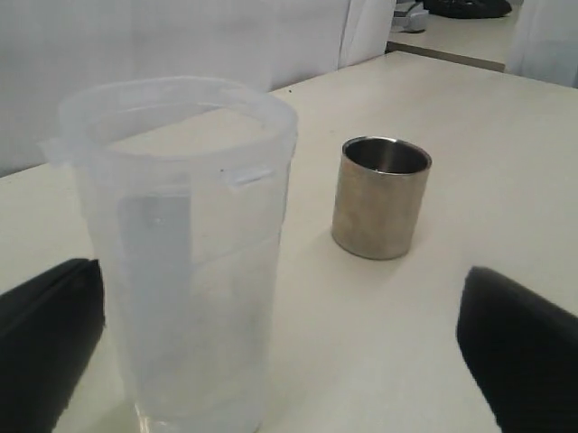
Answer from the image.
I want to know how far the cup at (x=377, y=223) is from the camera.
340 millimeters
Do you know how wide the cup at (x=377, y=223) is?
64 millimeters
